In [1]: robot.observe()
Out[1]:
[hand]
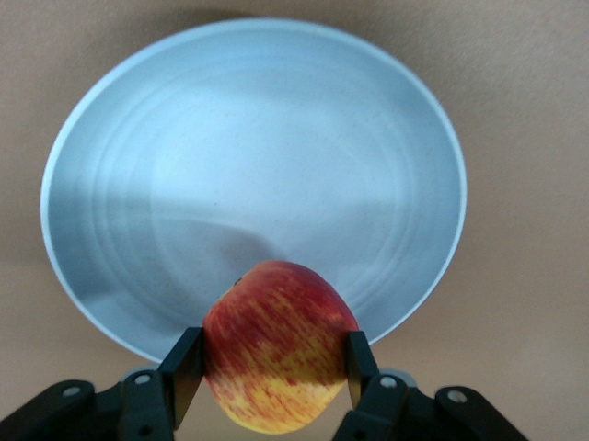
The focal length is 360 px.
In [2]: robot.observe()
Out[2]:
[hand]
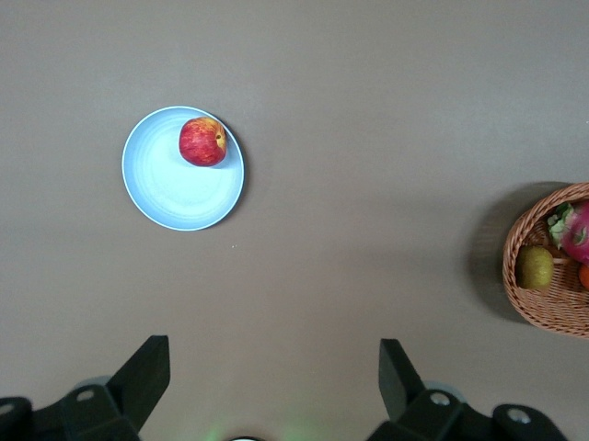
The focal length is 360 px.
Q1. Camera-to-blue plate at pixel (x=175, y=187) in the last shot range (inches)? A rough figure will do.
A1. 24 inches

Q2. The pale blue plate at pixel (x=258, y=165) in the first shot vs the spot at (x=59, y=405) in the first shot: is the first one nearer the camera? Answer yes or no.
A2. no

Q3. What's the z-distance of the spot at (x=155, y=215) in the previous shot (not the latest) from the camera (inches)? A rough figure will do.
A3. 7 inches

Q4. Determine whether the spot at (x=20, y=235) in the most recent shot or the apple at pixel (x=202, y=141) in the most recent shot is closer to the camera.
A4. the apple at pixel (x=202, y=141) in the most recent shot

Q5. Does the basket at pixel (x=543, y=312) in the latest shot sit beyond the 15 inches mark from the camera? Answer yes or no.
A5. yes

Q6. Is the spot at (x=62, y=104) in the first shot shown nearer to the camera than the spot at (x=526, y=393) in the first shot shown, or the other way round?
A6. the spot at (x=62, y=104) in the first shot shown

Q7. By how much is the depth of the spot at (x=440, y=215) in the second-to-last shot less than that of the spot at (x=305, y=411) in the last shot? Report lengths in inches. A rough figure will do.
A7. 19 inches

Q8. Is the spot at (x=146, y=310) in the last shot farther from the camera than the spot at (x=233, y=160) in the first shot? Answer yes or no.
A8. yes

